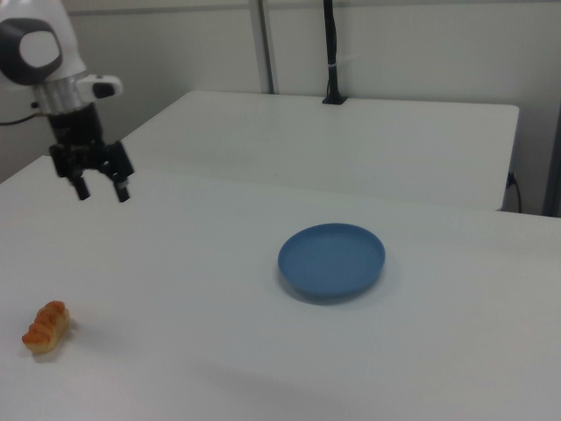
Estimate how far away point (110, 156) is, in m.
0.850
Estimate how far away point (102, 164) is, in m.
0.883
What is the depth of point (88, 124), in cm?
84.3
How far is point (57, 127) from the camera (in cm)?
83.2
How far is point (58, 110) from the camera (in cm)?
82.5
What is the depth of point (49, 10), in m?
0.763
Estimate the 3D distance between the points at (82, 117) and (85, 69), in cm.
7.4
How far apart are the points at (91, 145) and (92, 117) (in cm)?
4.5
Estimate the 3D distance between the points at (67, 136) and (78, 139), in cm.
1.7
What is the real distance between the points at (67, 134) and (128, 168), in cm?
10.6
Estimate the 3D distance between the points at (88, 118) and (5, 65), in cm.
16.5
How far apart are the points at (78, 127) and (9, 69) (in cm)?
15.1
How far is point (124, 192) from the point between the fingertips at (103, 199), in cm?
6.0
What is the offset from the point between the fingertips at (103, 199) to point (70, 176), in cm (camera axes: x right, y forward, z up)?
-5.4, -1.0, 3.9
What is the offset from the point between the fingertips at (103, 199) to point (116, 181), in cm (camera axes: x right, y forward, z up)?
3.7, -5.1, 2.8
